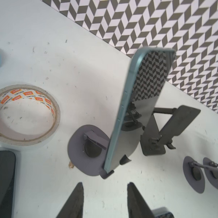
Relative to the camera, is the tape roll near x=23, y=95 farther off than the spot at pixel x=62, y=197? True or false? True.
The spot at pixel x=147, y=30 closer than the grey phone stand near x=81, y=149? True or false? False.
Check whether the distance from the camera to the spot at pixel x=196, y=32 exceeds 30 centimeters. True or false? True.
